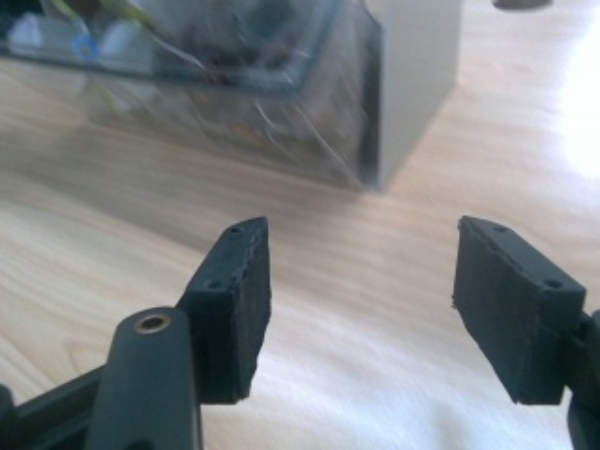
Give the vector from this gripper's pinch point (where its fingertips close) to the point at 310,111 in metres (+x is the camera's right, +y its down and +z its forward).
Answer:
(-0.013, -0.047, 0.035)

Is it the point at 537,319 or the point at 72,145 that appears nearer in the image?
the point at 537,319

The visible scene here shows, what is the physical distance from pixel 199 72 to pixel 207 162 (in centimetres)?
8.5

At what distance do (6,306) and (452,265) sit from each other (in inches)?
8.37

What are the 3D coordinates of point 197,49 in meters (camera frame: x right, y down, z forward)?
(-0.046, -0.080, 0.188)

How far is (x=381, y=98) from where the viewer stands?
18.1cm

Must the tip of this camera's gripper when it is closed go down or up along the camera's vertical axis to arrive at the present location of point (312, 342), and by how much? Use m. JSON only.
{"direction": "down", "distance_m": 0.039}

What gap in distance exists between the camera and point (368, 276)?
176 millimetres

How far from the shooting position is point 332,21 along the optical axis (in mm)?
140

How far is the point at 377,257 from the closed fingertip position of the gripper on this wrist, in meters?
0.073

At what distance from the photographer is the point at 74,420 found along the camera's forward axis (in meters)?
0.063

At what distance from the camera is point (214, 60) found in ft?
0.611

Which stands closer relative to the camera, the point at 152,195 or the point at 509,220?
the point at 509,220

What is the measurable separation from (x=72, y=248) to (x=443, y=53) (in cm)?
23.9

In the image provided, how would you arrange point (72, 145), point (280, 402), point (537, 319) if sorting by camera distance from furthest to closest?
1. point (72, 145)
2. point (280, 402)
3. point (537, 319)

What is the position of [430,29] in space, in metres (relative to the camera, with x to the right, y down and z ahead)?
(0.069, -0.103, 0.209)

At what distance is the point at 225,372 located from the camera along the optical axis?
0.075m

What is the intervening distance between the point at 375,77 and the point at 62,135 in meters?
0.266

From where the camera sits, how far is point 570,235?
0.553 ft

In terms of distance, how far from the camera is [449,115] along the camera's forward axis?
248mm

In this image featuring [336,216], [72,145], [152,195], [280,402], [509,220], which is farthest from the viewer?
[72,145]

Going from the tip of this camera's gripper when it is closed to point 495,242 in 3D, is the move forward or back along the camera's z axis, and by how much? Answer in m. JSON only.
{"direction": "back", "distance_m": 0.026}

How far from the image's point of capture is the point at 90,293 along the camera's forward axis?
203 millimetres

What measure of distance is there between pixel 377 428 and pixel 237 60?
0.167m

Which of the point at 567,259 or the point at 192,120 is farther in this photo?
the point at 192,120

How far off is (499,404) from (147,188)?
8.63 inches

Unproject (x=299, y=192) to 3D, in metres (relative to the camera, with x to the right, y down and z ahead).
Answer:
(0.000, -0.018, 0.224)
